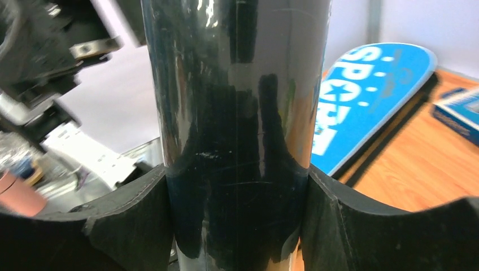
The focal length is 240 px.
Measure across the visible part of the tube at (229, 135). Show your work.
True size ≈ 5.6 cm
Opposite edges: (162, 135), (312, 135)
Size in the image = 312 - 162 = 150 px
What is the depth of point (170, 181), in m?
0.099
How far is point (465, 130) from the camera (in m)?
0.447
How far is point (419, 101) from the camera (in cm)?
54.9
